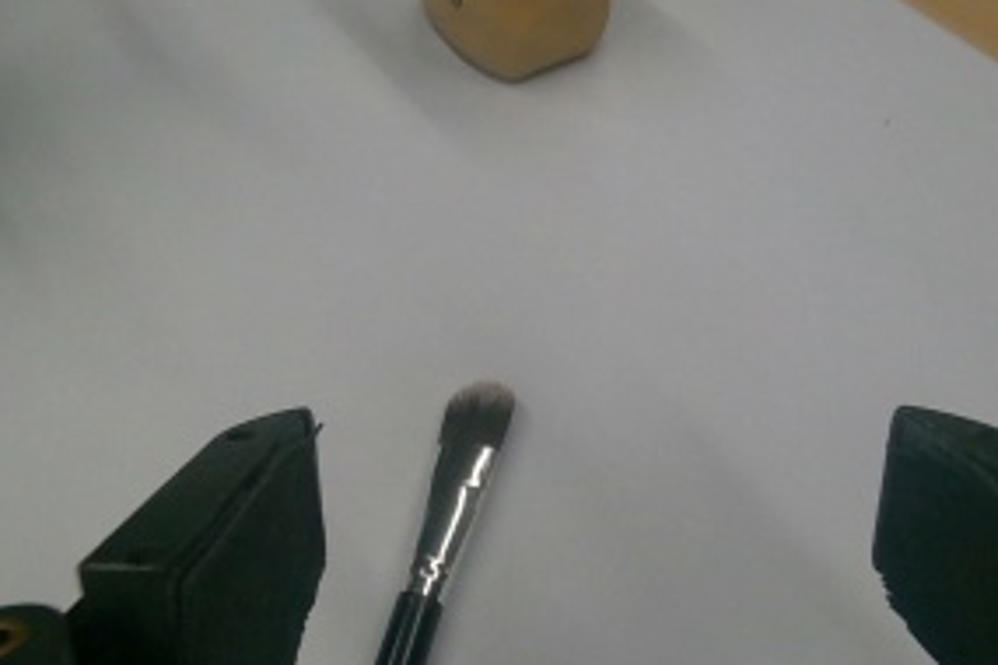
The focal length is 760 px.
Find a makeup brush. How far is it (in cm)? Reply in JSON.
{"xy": [477, 414], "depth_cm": 21.8}
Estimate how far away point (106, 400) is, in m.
0.222
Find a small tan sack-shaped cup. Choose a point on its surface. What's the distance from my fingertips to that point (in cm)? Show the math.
Where the fingertips would meet: at (590, 443), depth ≈ 11.2 cm
Small tan sack-shaped cup: at (520, 22), depth ≈ 28.8 cm
Ahead = object depth - fingertip depth = 28.8 - 11.2 = 17.6 cm
Right of the fingertips ≈ -1.3 cm
Down from the fingertips ≈ -14.9 cm
Distance = √(ahead² + right² + down²) = √(17.6² + (-1.3)² + (-14.9)²) = 23.1 cm
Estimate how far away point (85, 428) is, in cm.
21.6
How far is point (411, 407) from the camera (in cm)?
22.8
